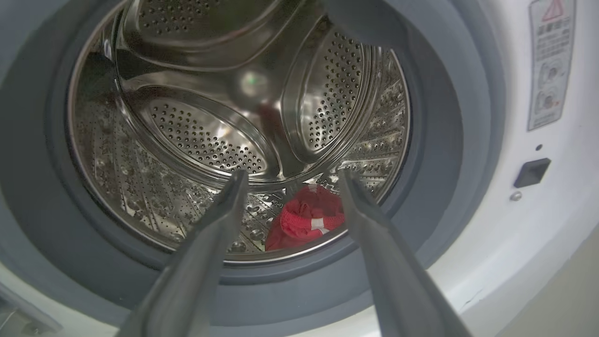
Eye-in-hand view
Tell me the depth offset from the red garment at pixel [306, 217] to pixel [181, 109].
9.1cm
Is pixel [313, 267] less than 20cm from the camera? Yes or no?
no
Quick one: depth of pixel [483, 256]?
22.3cm
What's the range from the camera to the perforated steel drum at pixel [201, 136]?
53.2cm
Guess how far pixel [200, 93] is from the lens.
47.0cm
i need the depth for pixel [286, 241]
35.8cm
